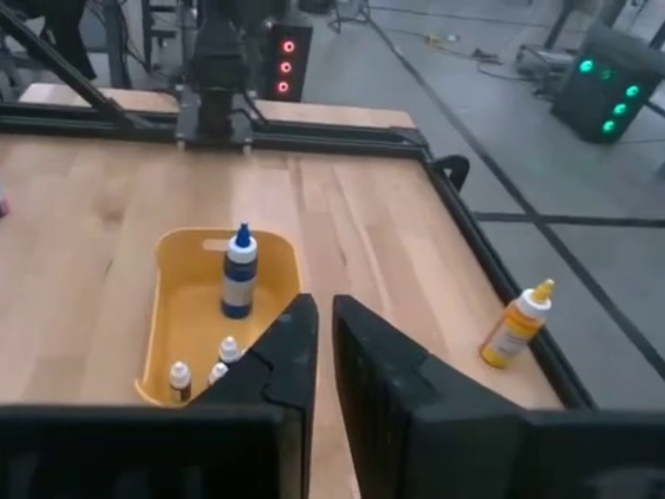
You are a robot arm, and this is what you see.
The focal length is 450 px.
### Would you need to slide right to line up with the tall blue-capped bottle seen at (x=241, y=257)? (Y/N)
N

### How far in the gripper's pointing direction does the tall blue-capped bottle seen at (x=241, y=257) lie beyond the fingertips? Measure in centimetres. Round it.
31

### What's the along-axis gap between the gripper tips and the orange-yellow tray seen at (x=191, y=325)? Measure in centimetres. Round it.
32

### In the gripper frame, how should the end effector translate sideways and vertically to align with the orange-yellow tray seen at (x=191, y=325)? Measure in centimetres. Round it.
10 to the left; 19 down

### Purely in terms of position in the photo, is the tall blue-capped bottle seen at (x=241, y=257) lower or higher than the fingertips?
higher

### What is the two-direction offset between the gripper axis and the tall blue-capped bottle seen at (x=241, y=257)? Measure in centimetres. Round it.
5 to the left; 10 down

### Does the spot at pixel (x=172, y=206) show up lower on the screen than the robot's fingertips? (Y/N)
N

